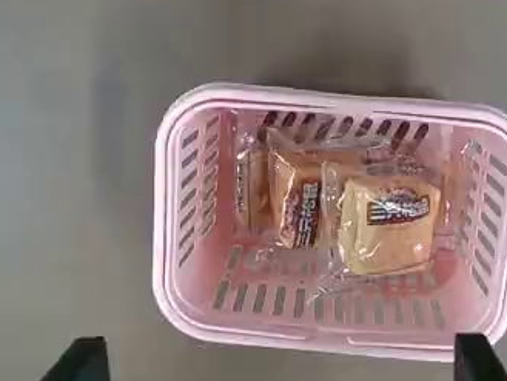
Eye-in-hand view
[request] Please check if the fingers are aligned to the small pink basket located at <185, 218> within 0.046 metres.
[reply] No.
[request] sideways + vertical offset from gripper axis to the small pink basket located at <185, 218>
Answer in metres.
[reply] 0.099 metres to the left, then 0.053 metres down.
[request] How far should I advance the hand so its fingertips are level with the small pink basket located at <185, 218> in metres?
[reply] 0.315 metres.
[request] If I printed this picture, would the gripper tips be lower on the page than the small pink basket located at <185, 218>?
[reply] Yes.
